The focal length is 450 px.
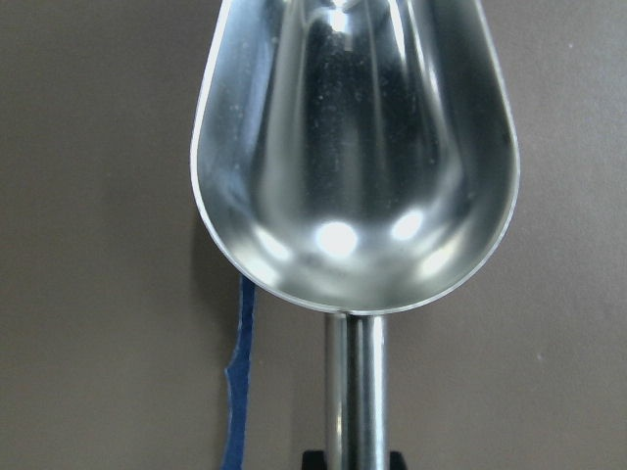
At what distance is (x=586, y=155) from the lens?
0.621 ft

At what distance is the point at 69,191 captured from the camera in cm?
17.9

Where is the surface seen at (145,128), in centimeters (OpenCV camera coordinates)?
(-6.7, -4.2, 18.1)

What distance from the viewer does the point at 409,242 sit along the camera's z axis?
0.149m

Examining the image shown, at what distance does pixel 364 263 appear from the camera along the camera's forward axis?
143 mm

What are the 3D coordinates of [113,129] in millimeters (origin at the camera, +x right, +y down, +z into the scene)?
(-80, -41, 180)

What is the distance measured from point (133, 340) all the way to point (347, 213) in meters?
0.101

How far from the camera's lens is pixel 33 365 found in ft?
0.587

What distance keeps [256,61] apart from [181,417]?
0.140 m

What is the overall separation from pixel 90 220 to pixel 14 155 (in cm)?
3.9

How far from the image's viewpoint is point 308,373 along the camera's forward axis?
7.23 inches

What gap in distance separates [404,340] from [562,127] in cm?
11.1

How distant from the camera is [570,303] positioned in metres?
0.189

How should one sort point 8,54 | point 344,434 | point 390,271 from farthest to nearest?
point 8,54
point 390,271
point 344,434

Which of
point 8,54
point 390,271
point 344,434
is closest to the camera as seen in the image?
point 344,434

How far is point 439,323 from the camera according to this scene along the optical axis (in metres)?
0.186

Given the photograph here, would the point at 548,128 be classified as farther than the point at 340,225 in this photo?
Yes

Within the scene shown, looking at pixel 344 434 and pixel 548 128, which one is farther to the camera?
pixel 548 128

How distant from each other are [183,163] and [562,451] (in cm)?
19.7

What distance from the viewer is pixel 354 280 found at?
0.137m

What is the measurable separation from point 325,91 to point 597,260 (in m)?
0.133

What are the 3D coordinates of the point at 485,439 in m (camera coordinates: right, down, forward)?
(0.071, 0.085, 0.188)
